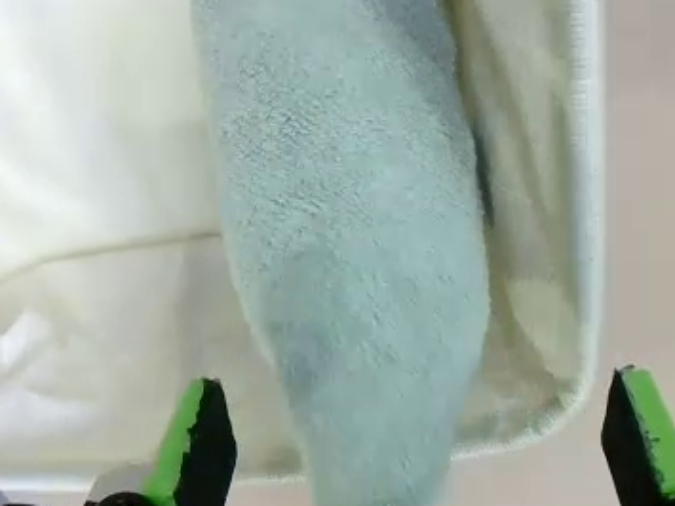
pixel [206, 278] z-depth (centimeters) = 29
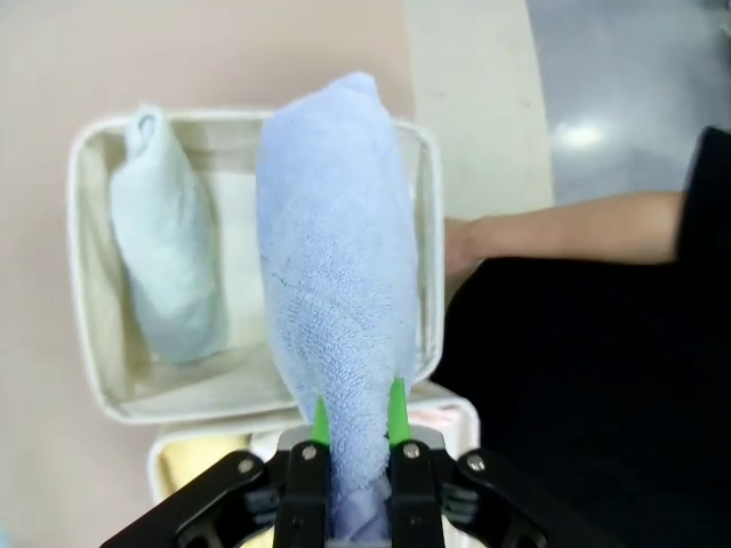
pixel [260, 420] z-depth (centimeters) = 29
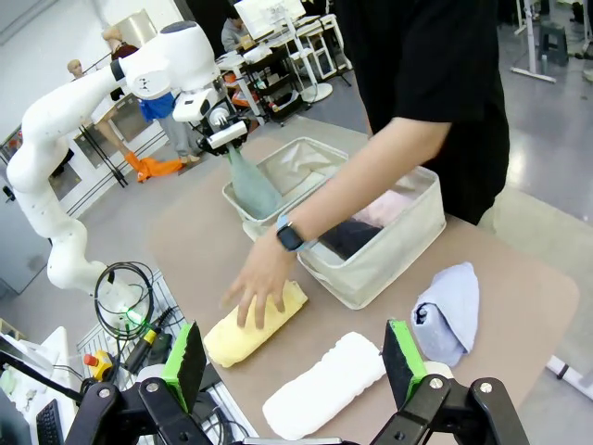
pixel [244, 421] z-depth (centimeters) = 69
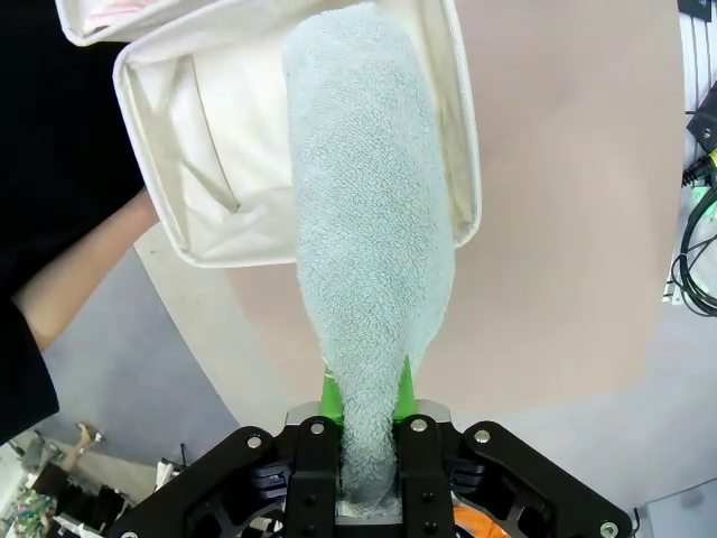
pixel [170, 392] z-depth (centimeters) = 225
